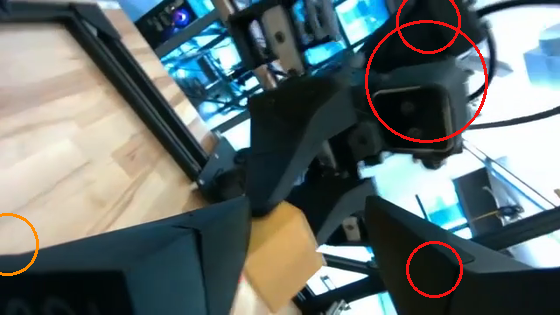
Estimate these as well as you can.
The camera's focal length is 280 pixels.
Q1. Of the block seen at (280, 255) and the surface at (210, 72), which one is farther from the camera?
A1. The surface at (210, 72)

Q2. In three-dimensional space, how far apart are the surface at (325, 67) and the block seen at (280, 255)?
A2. 0.107 m

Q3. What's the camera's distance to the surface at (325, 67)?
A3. 0.162 m

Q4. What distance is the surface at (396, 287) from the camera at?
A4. 0.083 m

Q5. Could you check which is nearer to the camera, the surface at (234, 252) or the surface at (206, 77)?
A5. The surface at (234, 252)

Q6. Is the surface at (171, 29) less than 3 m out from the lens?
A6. Yes

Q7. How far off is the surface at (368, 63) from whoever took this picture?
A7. 0.227 m

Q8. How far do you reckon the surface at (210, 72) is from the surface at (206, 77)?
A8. 0.079 m

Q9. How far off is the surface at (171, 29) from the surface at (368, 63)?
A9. 2.346 m

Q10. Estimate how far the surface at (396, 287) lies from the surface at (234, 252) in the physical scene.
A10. 0.049 m

